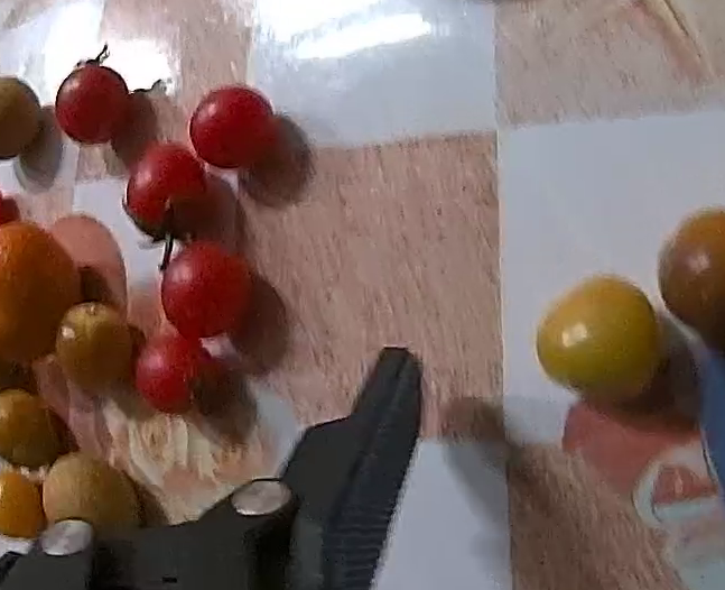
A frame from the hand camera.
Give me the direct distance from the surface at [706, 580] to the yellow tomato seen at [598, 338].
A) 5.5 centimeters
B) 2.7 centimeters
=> A
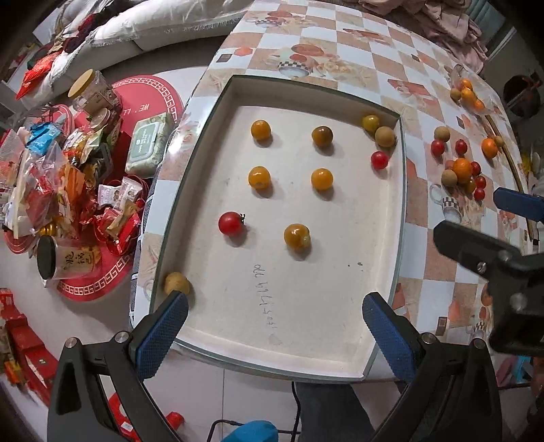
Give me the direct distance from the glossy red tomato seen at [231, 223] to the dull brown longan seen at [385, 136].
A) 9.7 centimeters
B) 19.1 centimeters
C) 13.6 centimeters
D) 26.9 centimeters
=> B
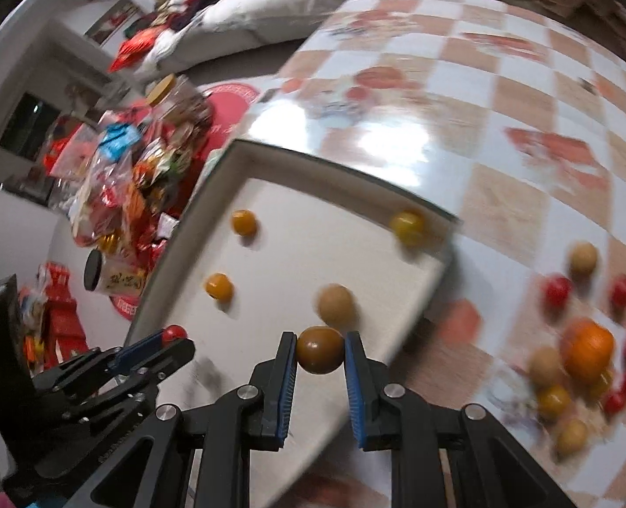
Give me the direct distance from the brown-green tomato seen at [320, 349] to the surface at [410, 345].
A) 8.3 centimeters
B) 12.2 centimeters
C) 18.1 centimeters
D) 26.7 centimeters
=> A
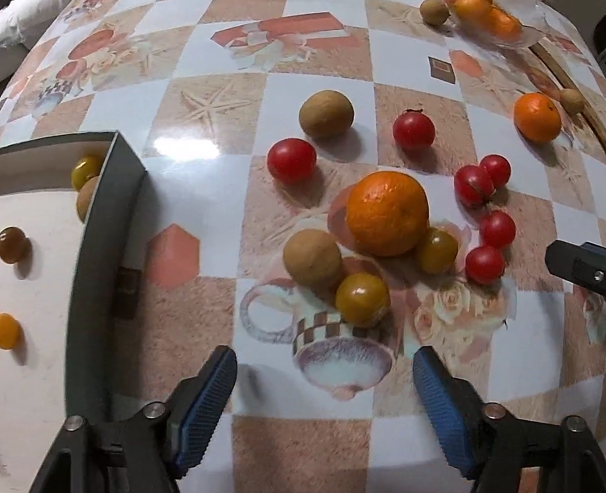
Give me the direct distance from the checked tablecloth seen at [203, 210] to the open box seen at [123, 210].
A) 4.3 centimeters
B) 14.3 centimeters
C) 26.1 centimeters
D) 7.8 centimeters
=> A
